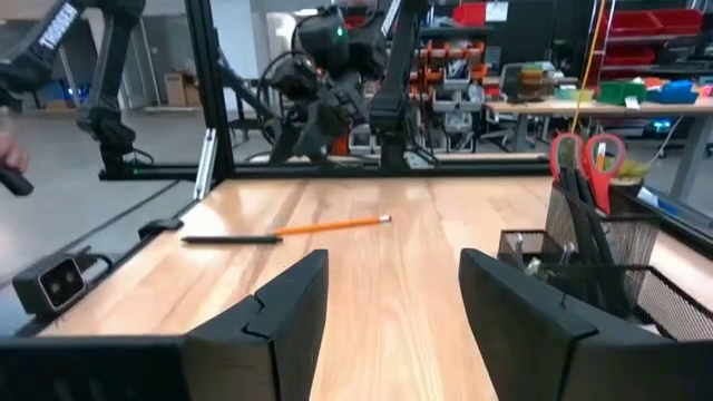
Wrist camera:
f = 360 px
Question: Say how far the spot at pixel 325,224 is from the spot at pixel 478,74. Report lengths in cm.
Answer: Just about 196cm.

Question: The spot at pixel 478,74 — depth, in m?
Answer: 2.16m or so.

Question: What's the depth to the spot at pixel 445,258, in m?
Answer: 0.45m from the camera.

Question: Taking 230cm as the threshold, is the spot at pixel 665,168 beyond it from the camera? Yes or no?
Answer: Yes.

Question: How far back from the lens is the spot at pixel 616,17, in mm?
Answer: 3622mm from the camera.

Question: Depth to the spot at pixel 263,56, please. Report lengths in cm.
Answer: Looks like 460cm.

